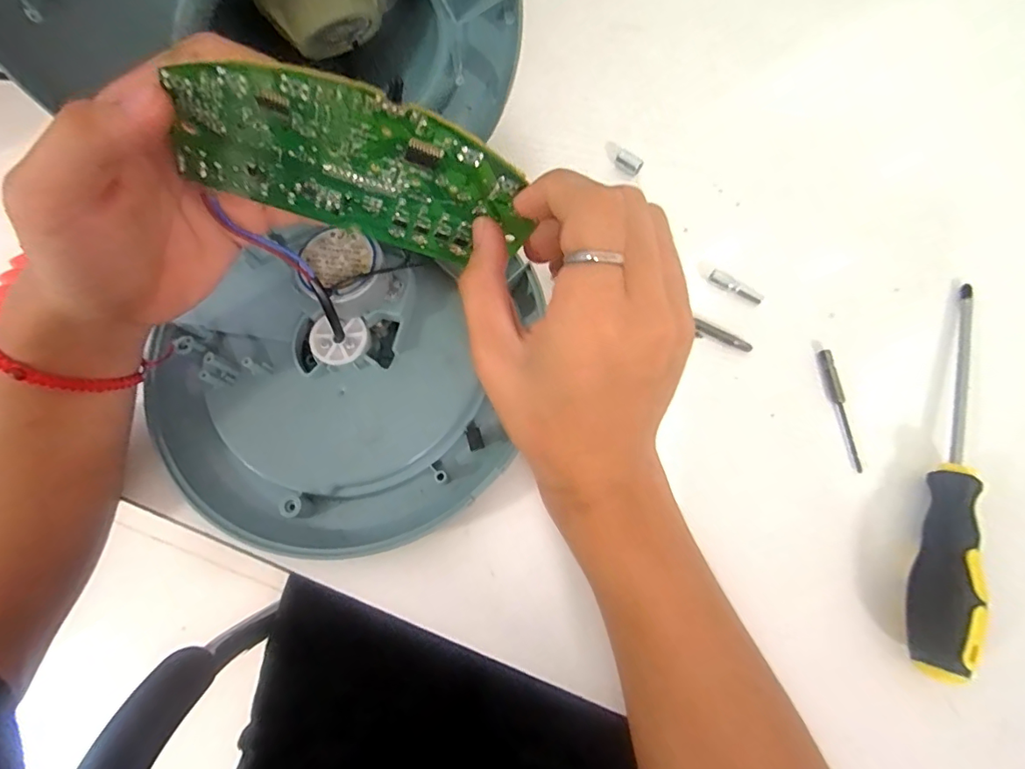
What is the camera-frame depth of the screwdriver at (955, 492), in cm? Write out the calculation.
Edge pixels: (960, 286), (960, 682)
Physical span parallel to the image plane ~ 21.4 cm
Span in the image = 682 - 286 = 396 px
Focal length ~ 510 px
Distance = focal length * physical span / span in the image = 510 * 21.4 / 396 = 27.6 cm
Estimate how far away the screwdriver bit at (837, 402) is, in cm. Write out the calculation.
Edge pixels: (820, 347), (859, 473)
Physical span parallel to the image plane ~ 7.8 cm
Span in the image = sqrt((859 - 820)**2 + (473 - 347)**2) = 132 px
Distance = focal length * physical span / span in the image = 510 * 7.8 / 132 = 30.1 cm
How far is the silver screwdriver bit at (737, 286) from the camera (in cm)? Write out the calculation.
Edge pixels: (709, 272), (761, 301)
Physical span parallel to the image plane ~ 3.8 cm
Span in the image = sqrt((761 - 709)**2 + (301 - 272)**2) = 60 px
Distance = focal length * physical span / span in the image = 510 * 3.8 / 60 = 32.3 cm
